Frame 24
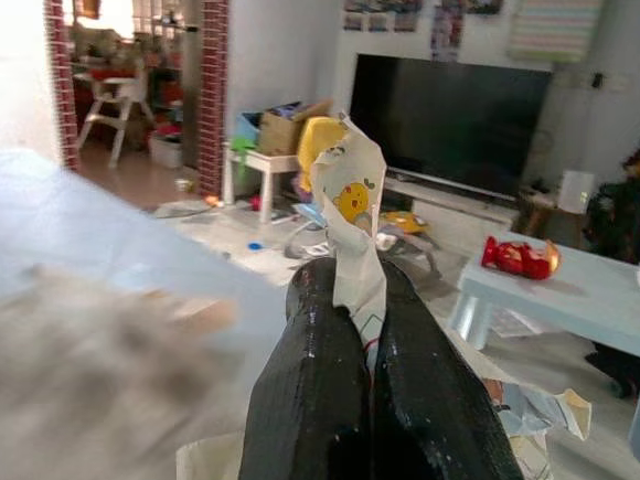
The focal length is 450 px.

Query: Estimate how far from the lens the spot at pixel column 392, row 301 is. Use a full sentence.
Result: The spot at pixel column 392, row 301 sits 7.2 centimetres from the camera.
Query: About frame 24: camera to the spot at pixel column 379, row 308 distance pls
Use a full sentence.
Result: Seen from the camera, the spot at pixel column 379, row 308 lies at a depth of 7.0 centimetres.
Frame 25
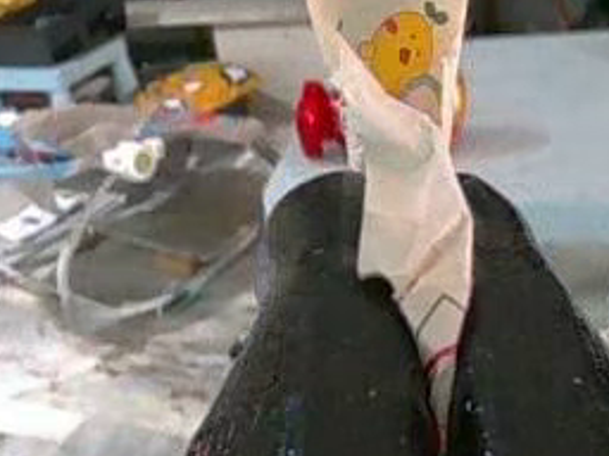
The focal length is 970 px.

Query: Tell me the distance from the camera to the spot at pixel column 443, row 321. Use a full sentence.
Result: The spot at pixel column 443, row 321 is at a depth of 6.9 centimetres.
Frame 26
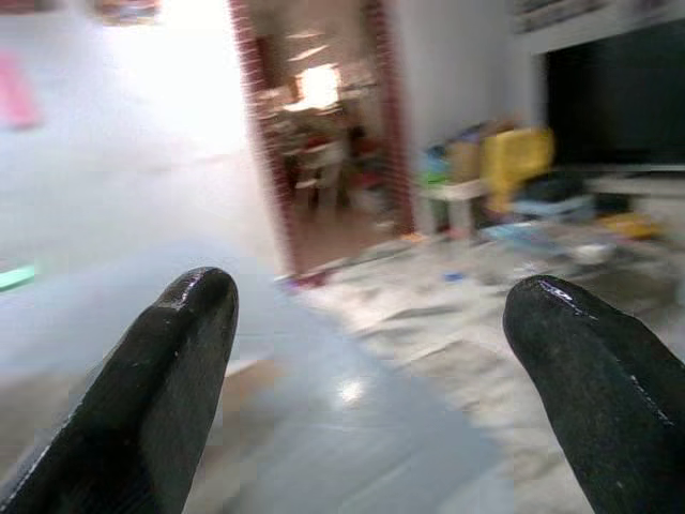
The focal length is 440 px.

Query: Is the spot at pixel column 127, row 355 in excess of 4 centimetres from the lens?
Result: yep
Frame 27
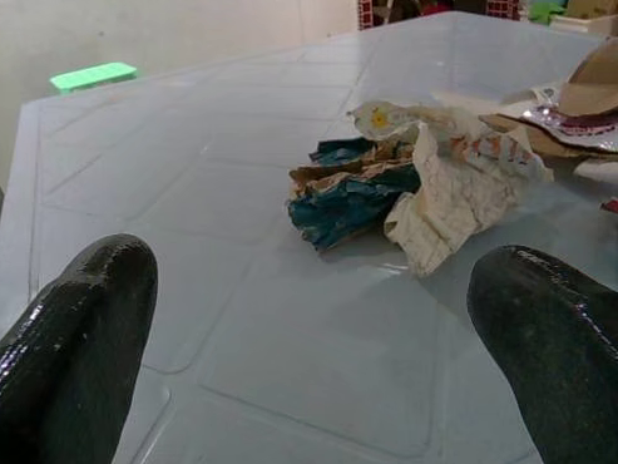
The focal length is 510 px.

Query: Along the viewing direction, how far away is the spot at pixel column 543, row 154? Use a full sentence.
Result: The image puts the spot at pixel column 543, row 154 at a depth of 36.6 centimetres.
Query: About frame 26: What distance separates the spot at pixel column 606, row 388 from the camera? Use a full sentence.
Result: Relative to the camera, the spot at pixel column 606, row 388 sits at a depth of 6.9 centimetres.
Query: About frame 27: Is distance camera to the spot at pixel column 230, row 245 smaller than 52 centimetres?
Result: yep
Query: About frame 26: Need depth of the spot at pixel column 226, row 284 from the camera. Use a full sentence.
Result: The camera is separated from the spot at pixel column 226, row 284 by 9.5 centimetres.
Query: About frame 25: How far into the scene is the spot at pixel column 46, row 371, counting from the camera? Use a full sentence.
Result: The spot at pixel column 46, row 371 has a depth from the camera of 158.4 centimetres.
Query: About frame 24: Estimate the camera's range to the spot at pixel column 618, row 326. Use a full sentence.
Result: The spot at pixel column 618, row 326 sits 95.8 centimetres from the camera.
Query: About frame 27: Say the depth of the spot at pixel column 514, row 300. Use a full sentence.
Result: The spot at pixel column 514, row 300 is at a depth of 8.9 centimetres.
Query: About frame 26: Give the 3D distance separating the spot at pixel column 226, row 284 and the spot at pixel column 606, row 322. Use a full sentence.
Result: From the spot at pixel column 226, row 284 to the spot at pixel column 606, row 322 it is 7.3 centimetres.
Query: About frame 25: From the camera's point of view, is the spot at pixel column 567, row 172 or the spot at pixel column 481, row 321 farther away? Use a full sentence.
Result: Comparing how far the spot at pixel column 481, row 321 and the spot at pixel column 567, row 172 are from the camera, the farther is the spot at pixel column 567, row 172.
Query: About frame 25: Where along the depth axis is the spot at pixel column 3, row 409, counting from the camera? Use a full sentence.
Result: In camera coordinates, the spot at pixel column 3, row 409 has a depth of 151.4 centimetres.
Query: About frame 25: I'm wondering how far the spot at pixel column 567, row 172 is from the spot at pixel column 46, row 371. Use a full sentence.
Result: A straight line from the spot at pixel column 46, row 371 to the spot at pixel column 567, row 172 would be 96.4 centimetres long.
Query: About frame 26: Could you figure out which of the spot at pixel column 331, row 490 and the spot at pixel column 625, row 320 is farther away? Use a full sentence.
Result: Of the spot at pixel column 331, row 490 and the spot at pixel column 625, row 320, the more distant from the viewpoint is the spot at pixel column 331, row 490.
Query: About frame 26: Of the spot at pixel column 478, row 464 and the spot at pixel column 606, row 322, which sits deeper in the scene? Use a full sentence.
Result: Of the spot at pixel column 478, row 464 and the spot at pixel column 606, row 322, the one farther from the camera is the spot at pixel column 478, row 464.
